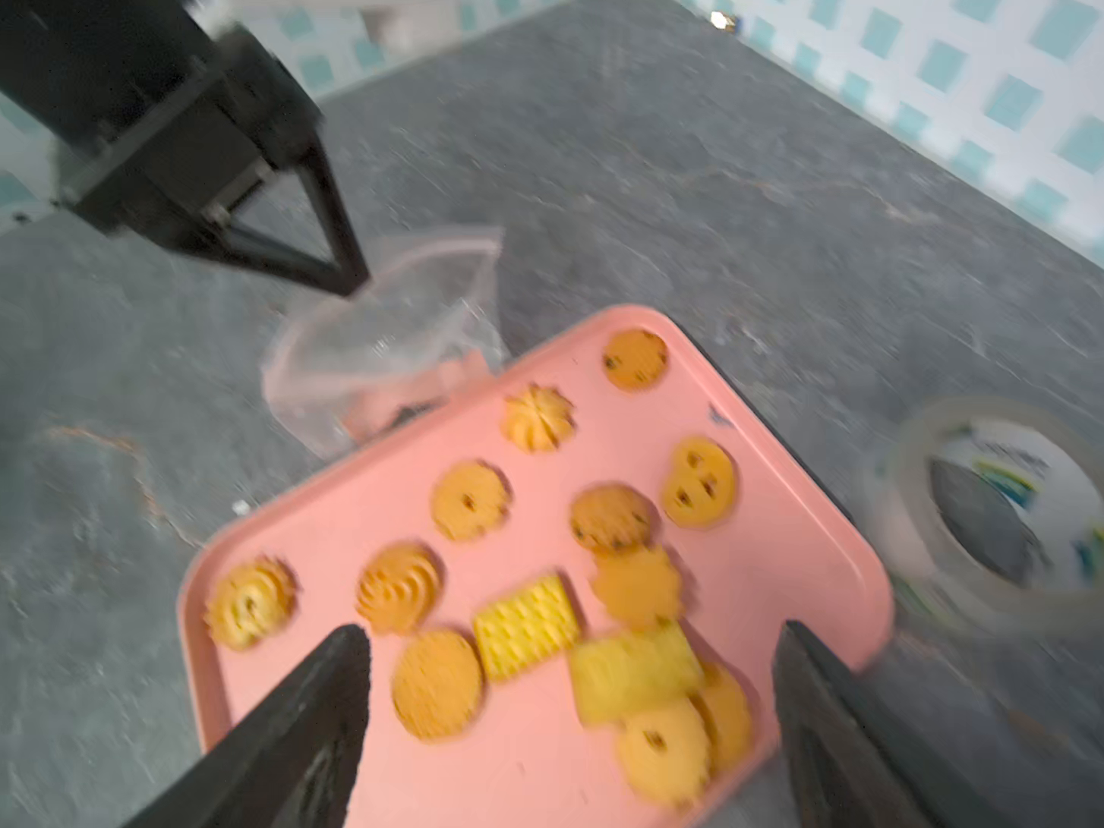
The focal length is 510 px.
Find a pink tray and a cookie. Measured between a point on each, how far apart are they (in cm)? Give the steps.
Pink tray: at (525, 779), depth ≈ 22.4 cm
Cookie: at (439, 671), depth ≈ 23.9 cm
Gap in the image plane ≈ 5.5 cm
Depth gap = 23.9 − 22.4 = 1.5 cm
Straight-line distance = √(gap in the image plane² + depth gap²) = √(5.5² + 1.5²) = 5.7 cm
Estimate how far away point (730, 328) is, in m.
0.34
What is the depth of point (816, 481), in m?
0.29
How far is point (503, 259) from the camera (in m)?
0.38
